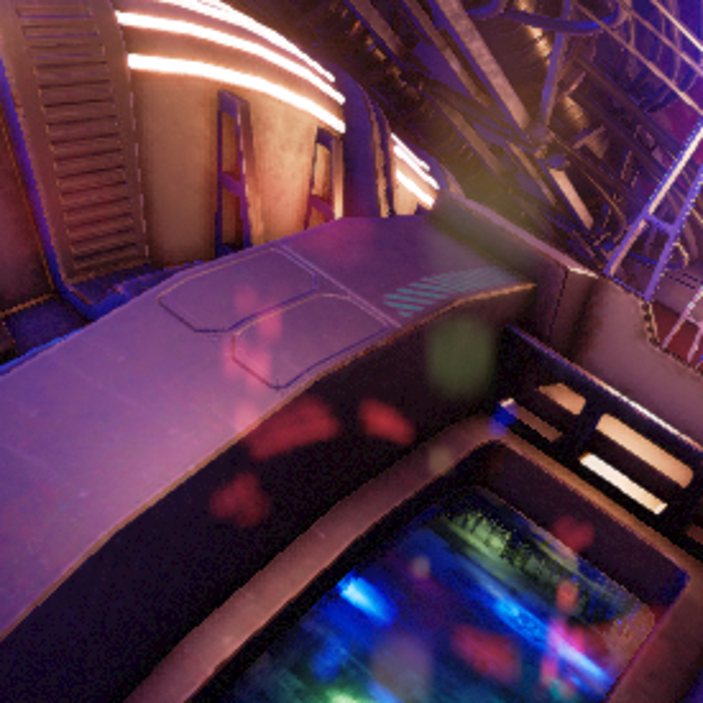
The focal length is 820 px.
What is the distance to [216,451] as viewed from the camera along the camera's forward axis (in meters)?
2.47

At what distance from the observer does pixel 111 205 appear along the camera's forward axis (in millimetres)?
3703

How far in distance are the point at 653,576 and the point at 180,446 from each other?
6.67 ft

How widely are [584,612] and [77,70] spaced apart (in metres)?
2.85

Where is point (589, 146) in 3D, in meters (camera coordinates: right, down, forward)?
(4.06, -3.29, 14.46)

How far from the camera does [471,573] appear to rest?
3087 millimetres

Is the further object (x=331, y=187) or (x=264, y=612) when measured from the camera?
(x=331, y=187)

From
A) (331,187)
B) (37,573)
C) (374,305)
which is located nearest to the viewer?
(37,573)

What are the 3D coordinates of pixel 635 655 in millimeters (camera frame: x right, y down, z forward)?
(1040, 1112, 2761)

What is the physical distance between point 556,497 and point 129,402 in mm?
1852

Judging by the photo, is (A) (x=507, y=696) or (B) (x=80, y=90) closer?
(A) (x=507, y=696)

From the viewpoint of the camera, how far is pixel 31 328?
3.48 metres

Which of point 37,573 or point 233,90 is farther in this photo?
point 233,90

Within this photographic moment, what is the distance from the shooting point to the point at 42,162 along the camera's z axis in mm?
3436

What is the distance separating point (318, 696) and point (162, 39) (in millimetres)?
2834

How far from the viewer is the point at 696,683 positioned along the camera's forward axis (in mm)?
2578

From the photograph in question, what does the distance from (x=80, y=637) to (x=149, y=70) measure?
250 cm

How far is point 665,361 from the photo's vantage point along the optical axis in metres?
4.04

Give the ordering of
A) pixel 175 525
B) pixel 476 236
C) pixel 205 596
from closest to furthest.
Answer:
pixel 175 525, pixel 205 596, pixel 476 236

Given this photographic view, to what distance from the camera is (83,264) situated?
3.65 metres

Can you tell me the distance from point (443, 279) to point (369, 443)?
30.8 inches

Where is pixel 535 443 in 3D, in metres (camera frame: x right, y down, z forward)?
(0.84, 0.43, 3.63)

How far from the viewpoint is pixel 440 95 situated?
1358 cm
